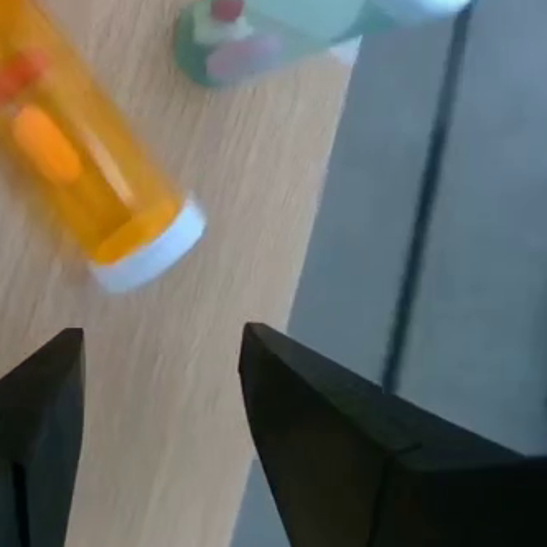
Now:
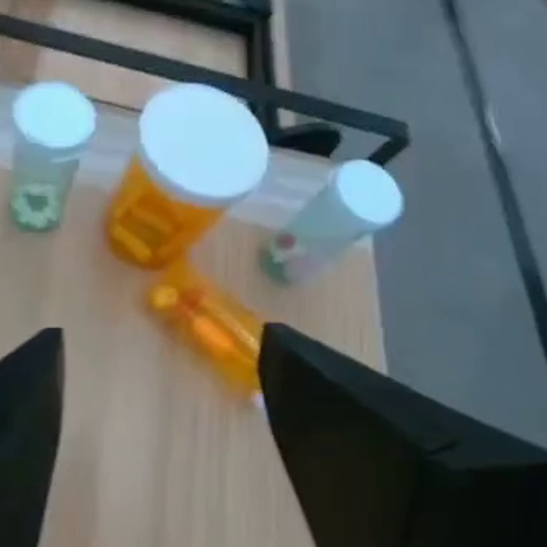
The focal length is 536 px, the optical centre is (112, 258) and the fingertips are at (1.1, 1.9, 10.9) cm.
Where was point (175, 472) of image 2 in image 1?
out of view
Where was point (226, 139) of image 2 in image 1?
out of view
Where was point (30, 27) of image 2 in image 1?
out of view
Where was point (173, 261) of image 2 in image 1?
out of view
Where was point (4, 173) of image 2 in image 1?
out of view
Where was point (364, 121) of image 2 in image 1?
out of view
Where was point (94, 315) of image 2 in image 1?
out of view
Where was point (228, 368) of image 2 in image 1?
[63, 207]
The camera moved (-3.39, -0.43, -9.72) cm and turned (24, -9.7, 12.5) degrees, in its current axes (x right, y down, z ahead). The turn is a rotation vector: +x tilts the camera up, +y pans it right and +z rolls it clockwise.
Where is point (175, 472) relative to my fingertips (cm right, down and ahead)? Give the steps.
Same point in image 1: out of view, so can't triangulate
Depth ≈ 19.2 cm
Right of the camera = (x - centre x) * depth / focal length = (175 - 112) * 19.2 / 536 = 2.3 cm
Down from the camera = (y - centre y) * depth / focal length = (472 - 258) * 19.2 / 536 = 7.7 cm
Offset = (right, down, depth) - fingertips = (2.3, 7.7, 19.2) - (1.1, 1.9, 10.9) = (1.2, 5.8, 8.3) cm
Between the fingers? no
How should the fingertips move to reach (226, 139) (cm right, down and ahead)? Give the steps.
Same point in image 1: out of view, so can't triangulate
Depth ≈ 17.5 cm
Right of the camera = (x - centre x) * depth / focal length = (226 - 112) * 17.5 / 536 = 3.7 cm
Down from the camera = (y - centre y) * depth / focal length = (139 - 258) * 17.5 / 536 = -3.9 cm
Offset = (right, down, depth) - fingertips = (3.7, -3.9, 17.5) - (1.1, 1.9, 10.9) = (2.6, -5.8, 6.6) cm
Between the fingers? no
